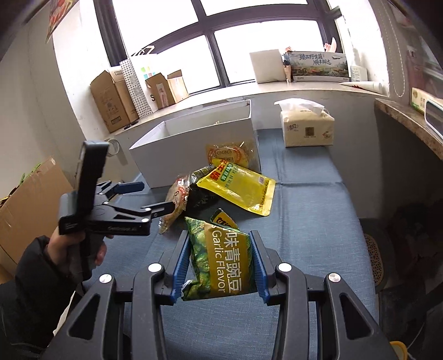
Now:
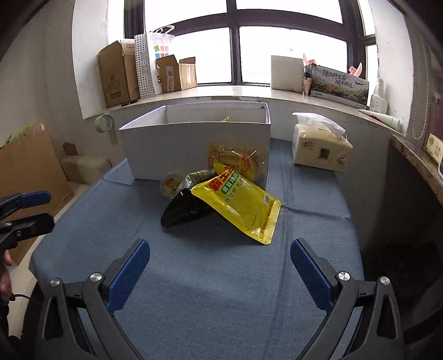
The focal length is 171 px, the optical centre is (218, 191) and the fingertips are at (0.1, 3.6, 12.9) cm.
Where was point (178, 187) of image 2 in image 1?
[187, 184]
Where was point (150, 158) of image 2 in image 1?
[160, 168]
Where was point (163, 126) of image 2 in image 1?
[166, 139]
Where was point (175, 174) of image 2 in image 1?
[183, 175]
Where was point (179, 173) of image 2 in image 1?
[186, 174]
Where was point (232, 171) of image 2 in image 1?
[227, 162]
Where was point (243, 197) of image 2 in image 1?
[240, 181]
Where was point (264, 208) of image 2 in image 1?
[260, 187]
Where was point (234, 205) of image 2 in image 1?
[234, 189]
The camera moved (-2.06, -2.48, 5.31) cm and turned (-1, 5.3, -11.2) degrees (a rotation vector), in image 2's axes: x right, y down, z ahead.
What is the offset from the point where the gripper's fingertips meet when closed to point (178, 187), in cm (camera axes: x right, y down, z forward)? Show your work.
In image 1: (187, 184)
Lens distortion: small
With the camera's turn undone = (187, 184) rotated by (1, -5.3, 11.2) degrees = (173, 173)
Disparity in y = 173 - 187 = -14 px
Pixels from centre = 173 - 191 = -18 px
Depth = (focal length * move down - pixels from centre * move ahead) / disparity = (171 * (-2.48) - (-18) * 5.31) / (-14) = (-424.08 - (-95.58)) / (-14) = -328.5 / (-14) = 23.5 cm
Right of the camera = (x - centre x) * depth / focal length = (178 - 218) * 23.5 / 171 = -5.5 cm
Down from the camera = (y - centre y) * depth / focal length = (187 - 191) * 23.5 / 171 = -0.5 cm
Offset = (right, down, depth) - fingertips = (-5.5, -0.5, 23.5) - (0.1, 3.6, 12.9) = (-5.6, -4.1, 10.6) cm
Is that point where the fingertips would close? no
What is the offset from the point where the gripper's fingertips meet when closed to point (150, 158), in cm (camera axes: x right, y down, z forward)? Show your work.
In image 1: (160, 168)
Lens distortion: small
With the camera's turn undone = (160, 168) rotated by (1, -5.3, 11.2) degrees = (148, 151)
Disparity in y = 151 - 158 = -7 px, too small to triangulate
Depth by eye: about 31.1 cm
Right of the camera: about -13.3 cm
Down from the camera: about -6.5 cm
Offset = (right, down, depth) - fingertips = (-13.3, -6.5, 31.1) - (0.1, 3.6, 12.9) = (-13.4, -10.1, 18.2) cm
Is that point where the fingertips would close? no
